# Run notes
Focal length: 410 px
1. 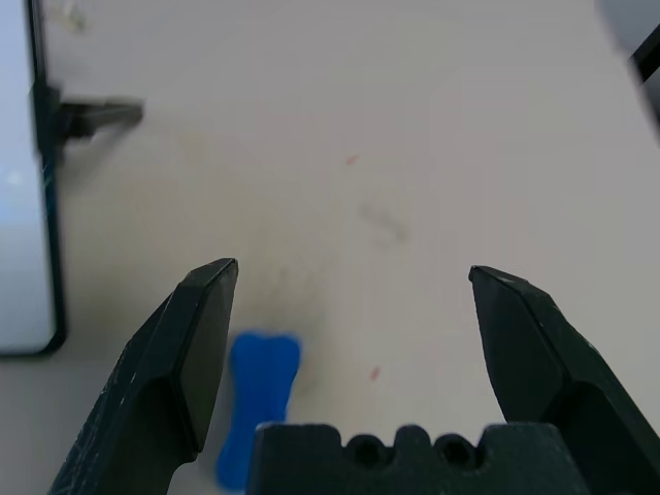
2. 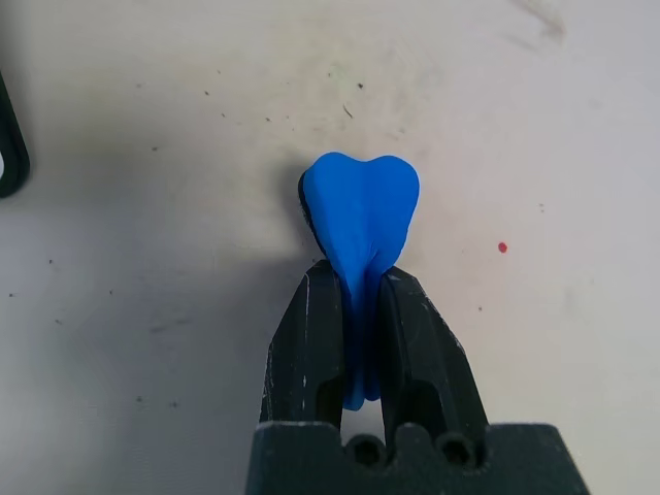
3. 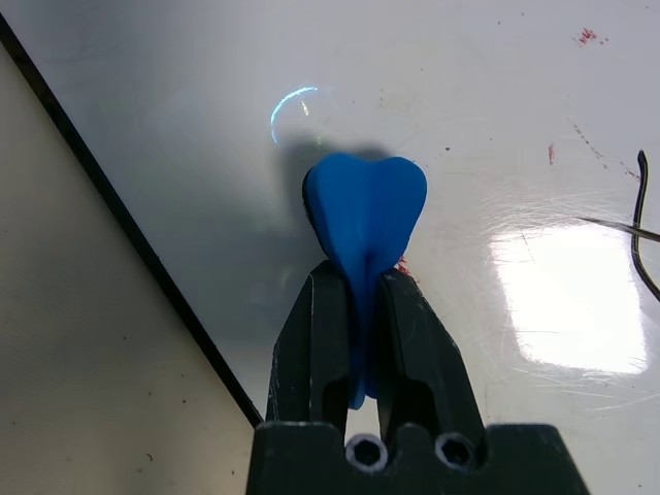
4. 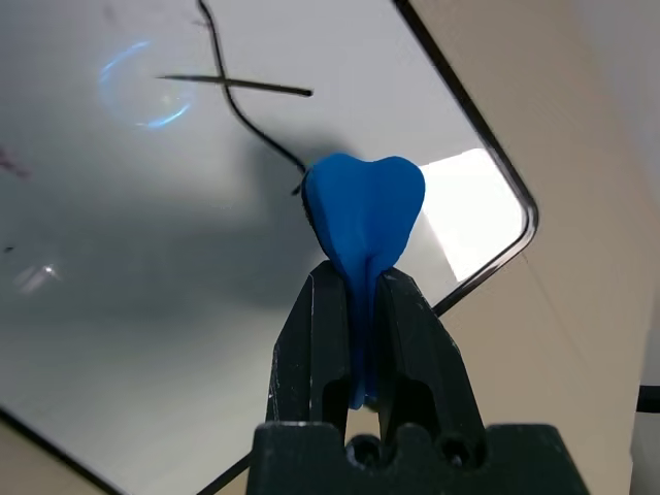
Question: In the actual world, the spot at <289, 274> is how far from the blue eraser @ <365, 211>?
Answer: approx. 4.8 centimetres

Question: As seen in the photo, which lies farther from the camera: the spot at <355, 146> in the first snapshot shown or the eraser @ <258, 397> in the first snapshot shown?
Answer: the spot at <355, 146> in the first snapshot shown

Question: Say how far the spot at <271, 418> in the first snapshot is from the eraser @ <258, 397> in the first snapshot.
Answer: approx. 1.0 centimetres

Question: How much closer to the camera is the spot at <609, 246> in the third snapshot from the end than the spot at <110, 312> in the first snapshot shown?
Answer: 5.7 centimetres

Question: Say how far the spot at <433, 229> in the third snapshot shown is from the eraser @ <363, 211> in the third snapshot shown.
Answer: approx. 2.8 centimetres

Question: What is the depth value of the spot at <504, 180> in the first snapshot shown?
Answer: approx. 25.0 centimetres

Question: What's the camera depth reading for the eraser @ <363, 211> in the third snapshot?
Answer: approx. 11.2 centimetres

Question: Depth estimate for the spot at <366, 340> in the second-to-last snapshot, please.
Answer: approx. 10.7 centimetres

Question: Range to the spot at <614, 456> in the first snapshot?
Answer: approx. 6.8 centimetres

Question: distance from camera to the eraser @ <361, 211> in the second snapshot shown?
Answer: approx. 11.0 centimetres

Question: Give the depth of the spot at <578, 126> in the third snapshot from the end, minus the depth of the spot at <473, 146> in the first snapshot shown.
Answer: -12.7 centimetres

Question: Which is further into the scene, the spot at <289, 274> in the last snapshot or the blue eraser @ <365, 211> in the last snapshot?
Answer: the spot at <289, 274> in the last snapshot

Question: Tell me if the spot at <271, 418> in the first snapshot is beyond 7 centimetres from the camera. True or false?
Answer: true

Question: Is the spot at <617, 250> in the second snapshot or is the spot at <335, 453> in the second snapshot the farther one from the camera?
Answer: the spot at <617, 250> in the second snapshot

